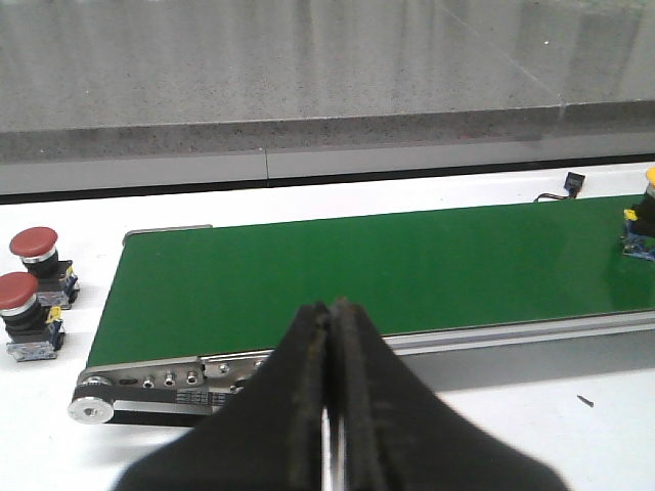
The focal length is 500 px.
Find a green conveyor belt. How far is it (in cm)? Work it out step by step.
Location: (210, 291)
Edges: (107, 301), (620, 249)
Size in pixels = √((620 − 107)² + (301 − 249)²) = 516 px
Actual size ≈ 42.5 cm
Distance = focal length × actual size ÷ size in pixels = 500 × 42.5 ÷ 516 = 41.2 cm
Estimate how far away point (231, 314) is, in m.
0.379
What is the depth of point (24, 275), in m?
0.403
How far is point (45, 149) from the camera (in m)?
0.585
